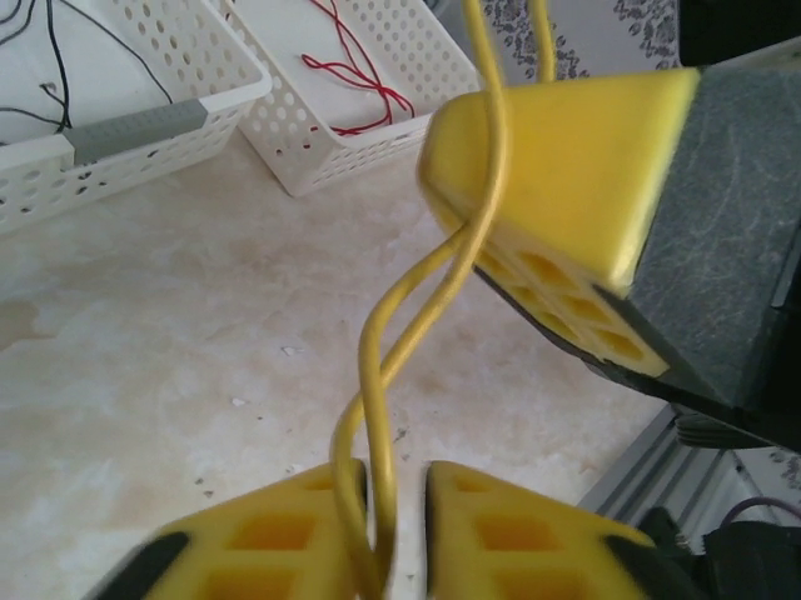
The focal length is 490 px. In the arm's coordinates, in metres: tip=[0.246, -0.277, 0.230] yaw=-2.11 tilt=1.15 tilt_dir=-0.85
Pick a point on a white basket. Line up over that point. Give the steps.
White basket: at (182, 38)
Spot straight below the gripper: (146, 572)
Error right in the picture ≈ -0.079 m (as if seen from straight overhead; perspective puts the point's pixel right of the landing spot)
Error up in the picture ≈ 0.325 m
Picture right, in the arm's axes = (cos(yaw), sin(yaw)) = (cos(-2.11), sin(-2.11)) = (-0.513, -0.858)
Picture up, in the arm's axes = (-sin(yaw), cos(yaw)) = (0.858, -0.513)
Move = error right × picture right + error up × picture up = -0.079 × (-0.513, -0.858) + 0.325 × (0.858, -0.513) = (0.319, -0.099) m
New position = tip + move = (0.246, -0.277) + (0.319, -0.099) = (0.565, -0.376) m
Distance to move = √(0.319² + (-0.099)²) = 0.334 m
Lined up before moving (within 0.02 m)? 0.334 ≥ 0.02, so no
